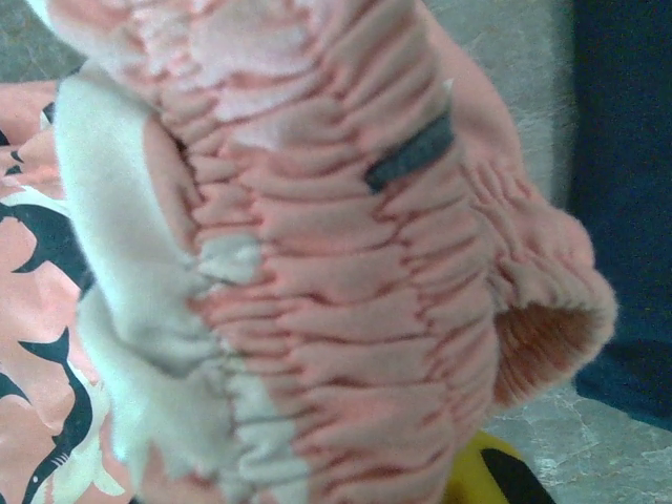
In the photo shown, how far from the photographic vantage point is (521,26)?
0.669 feet

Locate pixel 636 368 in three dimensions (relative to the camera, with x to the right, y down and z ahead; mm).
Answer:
(135, 54, 185)

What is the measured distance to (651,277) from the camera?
7.00 inches

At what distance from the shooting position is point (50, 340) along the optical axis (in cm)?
27.3

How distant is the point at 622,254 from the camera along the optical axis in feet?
0.604

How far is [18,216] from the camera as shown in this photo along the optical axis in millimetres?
264

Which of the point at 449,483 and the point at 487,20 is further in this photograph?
the point at 487,20

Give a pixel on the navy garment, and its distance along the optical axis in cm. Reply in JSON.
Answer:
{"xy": [630, 158], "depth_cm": 18.4}

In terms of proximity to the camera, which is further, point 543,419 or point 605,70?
point 543,419

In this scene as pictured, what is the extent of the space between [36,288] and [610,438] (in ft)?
1.169

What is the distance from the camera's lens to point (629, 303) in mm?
183

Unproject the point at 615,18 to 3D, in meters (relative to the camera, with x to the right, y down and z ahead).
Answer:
(0.127, -0.106, 0.187)

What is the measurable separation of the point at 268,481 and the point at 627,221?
0.637 ft

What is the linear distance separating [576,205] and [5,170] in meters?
0.324

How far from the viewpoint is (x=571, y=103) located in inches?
7.96

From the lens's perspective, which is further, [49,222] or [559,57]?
[49,222]

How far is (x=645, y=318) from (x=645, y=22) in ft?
0.431

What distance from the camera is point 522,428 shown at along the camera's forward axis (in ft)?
0.733
